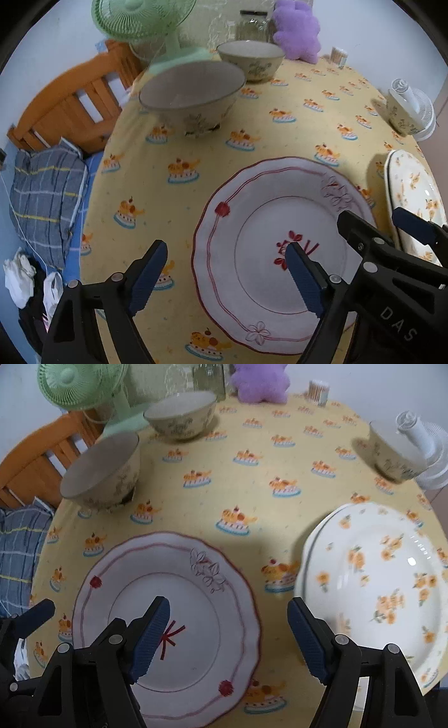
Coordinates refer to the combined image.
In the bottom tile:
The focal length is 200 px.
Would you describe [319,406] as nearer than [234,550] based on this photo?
No

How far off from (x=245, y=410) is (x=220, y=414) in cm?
5.7

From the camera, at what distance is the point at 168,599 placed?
6.79 inches

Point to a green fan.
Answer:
[81, 372]

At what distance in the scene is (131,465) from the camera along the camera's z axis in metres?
0.193

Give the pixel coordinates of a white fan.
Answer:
[426, 446]

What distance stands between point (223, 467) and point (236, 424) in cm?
13.5

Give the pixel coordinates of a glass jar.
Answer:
[208, 374]

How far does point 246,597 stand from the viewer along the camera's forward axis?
142 millimetres

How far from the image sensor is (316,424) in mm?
316

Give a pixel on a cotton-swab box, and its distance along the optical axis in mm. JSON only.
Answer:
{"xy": [317, 392], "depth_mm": 339}

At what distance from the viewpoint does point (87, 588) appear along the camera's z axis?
157 mm

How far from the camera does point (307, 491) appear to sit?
228 mm

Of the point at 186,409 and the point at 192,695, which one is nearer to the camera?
the point at 192,695

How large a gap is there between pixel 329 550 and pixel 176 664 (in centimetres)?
16.3

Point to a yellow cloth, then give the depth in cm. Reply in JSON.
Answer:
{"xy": [261, 474], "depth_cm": 24.7}

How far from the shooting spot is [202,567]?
0.540 ft

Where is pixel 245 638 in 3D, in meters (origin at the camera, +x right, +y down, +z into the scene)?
(0.015, 0.067, 0.130)

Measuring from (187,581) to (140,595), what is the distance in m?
0.050

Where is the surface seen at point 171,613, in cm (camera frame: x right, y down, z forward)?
(-4.7, 6.1, 16.7)

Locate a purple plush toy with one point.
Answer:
(260, 367)

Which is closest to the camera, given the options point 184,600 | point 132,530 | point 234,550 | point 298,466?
point 184,600

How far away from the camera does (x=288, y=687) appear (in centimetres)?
13.0
